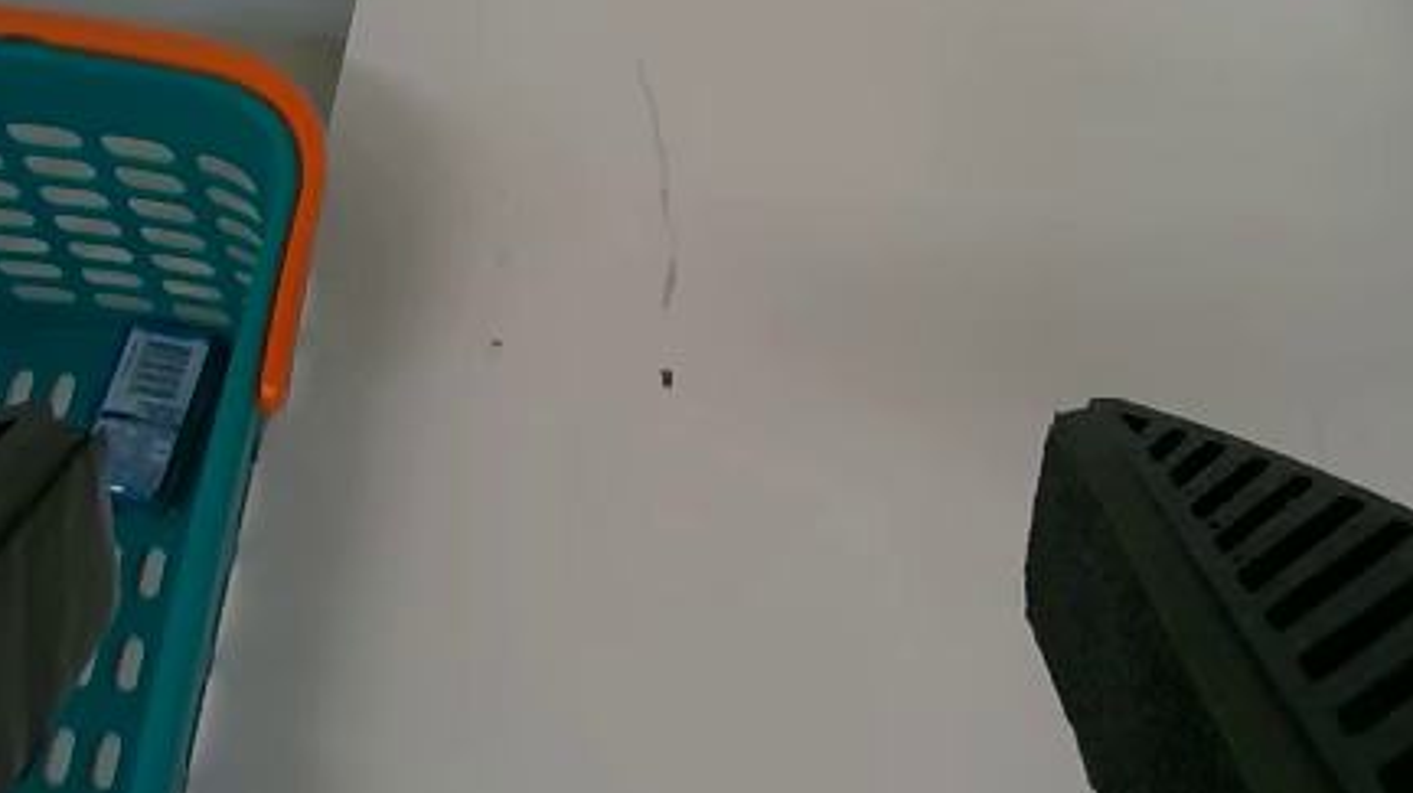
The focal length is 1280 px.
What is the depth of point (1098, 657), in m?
0.100
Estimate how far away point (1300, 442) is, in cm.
44.0
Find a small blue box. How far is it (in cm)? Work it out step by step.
Pixel: (151, 409)
Opposite edges: (119, 493), (172, 335)
Apparent size = sqrt((172 - 119)^2 + (493 - 335)^2) = 167 px
True size ≈ 7.0 cm
Depth = focal length * true size / apparent size = 1280 * 7.0 / 167 = 53.7 cm
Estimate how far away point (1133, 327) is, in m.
0.452
